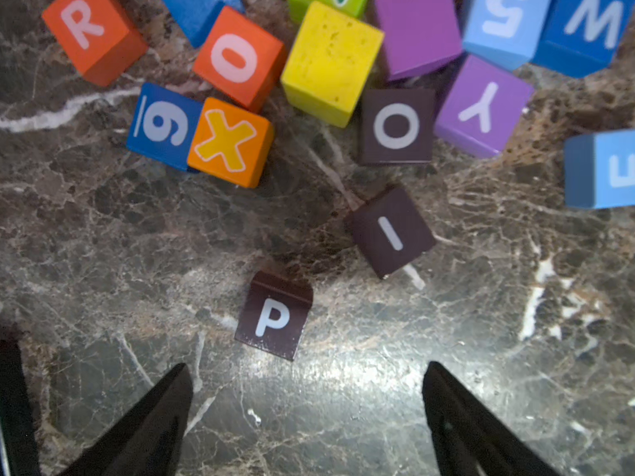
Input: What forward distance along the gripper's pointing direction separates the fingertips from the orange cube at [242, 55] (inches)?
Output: 2.9in.
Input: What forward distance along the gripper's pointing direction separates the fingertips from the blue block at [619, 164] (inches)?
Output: 1.9in.
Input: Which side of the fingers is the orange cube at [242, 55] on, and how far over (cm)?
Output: 2.7cm to the left.
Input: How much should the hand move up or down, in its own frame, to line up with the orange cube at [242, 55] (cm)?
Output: 9.2cm up.
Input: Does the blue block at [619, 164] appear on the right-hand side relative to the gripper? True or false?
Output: True.
